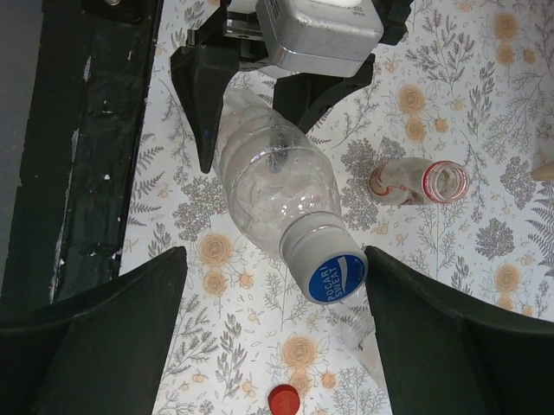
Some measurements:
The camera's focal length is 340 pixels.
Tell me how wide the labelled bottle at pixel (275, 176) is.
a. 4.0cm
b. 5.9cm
b
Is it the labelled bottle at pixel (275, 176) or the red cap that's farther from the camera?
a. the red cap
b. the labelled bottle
a
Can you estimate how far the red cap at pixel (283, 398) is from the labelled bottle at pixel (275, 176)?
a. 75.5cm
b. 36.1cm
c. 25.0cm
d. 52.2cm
b
